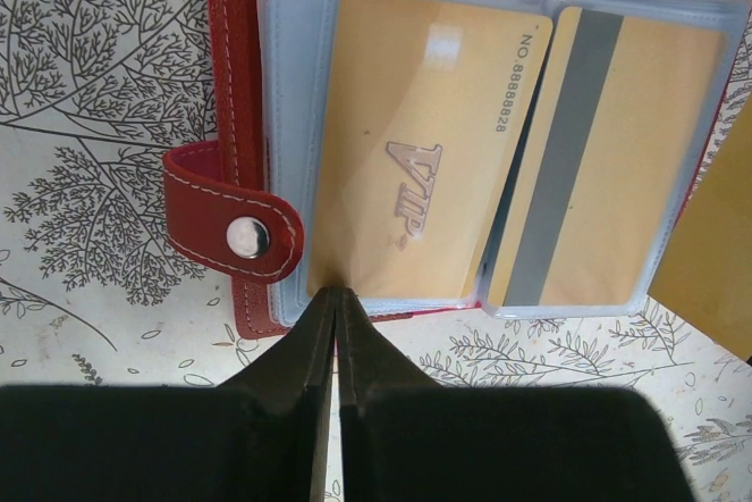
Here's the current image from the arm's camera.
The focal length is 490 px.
the golden VIP card located at (436, 59) measured length - 8.4 centimeters
